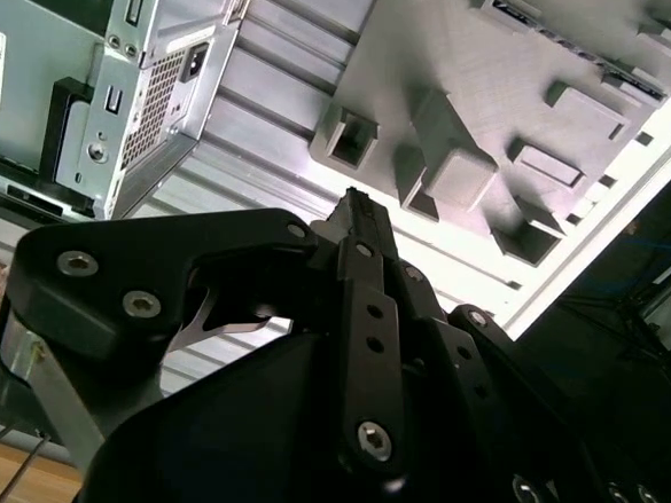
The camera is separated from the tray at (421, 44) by 32 cm.
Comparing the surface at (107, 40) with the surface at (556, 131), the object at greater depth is the surface at (556, 131).
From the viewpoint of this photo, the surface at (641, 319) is 126 cm away.
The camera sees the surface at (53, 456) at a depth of 86 cm.
